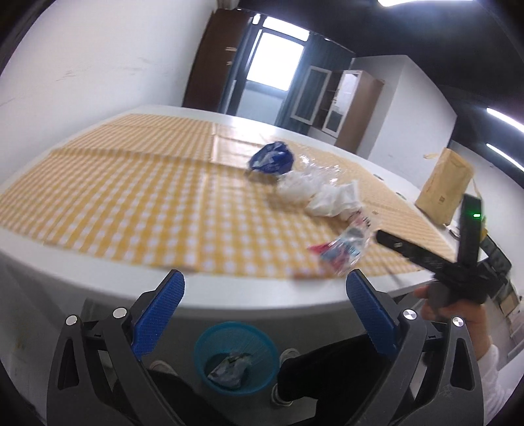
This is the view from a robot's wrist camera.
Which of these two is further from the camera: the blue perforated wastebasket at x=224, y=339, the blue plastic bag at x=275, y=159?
The more distant is the blue perforated wastebasket.
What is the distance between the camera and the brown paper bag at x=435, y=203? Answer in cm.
That's 66.6 centimetres.
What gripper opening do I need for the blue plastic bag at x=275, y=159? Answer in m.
Approximately 0.086 metres.
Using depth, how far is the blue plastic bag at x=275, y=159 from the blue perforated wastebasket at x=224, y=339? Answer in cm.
It comes to 64.0 centimetres.
